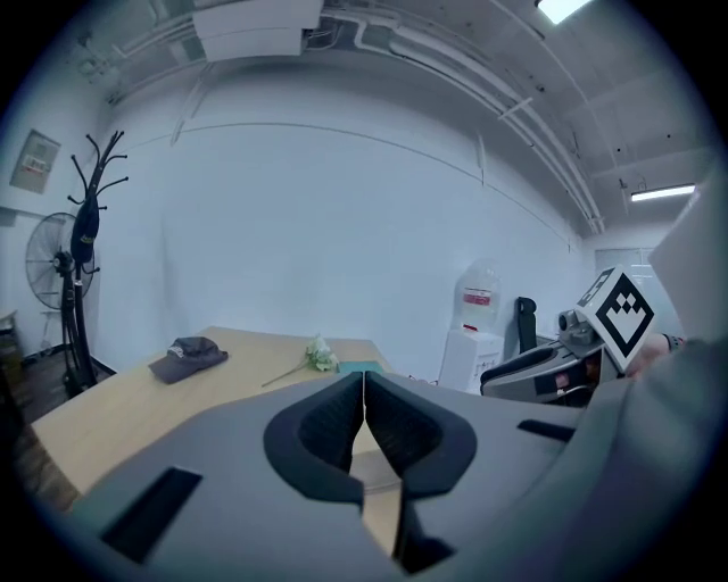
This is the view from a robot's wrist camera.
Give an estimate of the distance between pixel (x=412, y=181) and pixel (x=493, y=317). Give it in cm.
129.2 centimeters

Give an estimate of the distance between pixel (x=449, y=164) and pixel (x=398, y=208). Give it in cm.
83.2 centimeters

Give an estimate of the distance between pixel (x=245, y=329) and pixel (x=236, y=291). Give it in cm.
25.1 centimeters

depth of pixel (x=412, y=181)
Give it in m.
1.267 meters

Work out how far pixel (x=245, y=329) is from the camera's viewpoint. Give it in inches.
38.9 inches

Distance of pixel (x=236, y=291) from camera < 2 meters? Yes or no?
yes

